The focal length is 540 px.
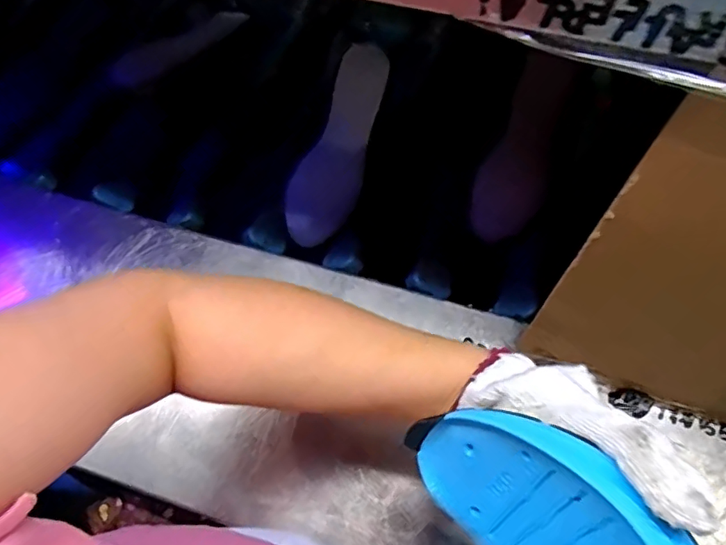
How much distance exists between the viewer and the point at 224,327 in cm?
29.5

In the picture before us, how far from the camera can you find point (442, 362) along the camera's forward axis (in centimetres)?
31.5

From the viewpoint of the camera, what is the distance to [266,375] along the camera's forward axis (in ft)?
0.984

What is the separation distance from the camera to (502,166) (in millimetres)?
525

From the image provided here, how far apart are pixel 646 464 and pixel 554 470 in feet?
0.134

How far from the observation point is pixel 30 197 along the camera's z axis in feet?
2.104

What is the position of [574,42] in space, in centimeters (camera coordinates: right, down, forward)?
(8.2, -8.9, 20.5)

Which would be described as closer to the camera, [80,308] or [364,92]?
[80,308]

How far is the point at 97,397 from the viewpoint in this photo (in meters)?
0.273

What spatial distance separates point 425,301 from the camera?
1.651 feet

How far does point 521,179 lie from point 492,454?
0.324 metres

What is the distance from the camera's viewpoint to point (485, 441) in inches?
10.43

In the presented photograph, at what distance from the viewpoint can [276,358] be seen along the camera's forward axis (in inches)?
11.69

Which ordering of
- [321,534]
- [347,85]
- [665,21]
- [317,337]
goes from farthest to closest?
[347,85]
[321,534]
[317,337]
[665,21]

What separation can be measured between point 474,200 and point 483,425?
0.322m

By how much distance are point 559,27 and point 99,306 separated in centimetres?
24.8

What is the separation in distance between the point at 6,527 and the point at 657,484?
0.803 ft

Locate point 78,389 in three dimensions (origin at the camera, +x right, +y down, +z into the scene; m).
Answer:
(-0.140, 0.058, 0.267)

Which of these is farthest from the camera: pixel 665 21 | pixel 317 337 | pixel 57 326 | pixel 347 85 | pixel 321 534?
pixel 347 85

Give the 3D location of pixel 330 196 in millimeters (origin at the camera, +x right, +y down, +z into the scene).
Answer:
(-36, -85, 596)

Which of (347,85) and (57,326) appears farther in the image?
(347,85)

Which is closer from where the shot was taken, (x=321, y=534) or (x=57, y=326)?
(x=57, y=326)

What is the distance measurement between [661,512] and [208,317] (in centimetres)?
23.1
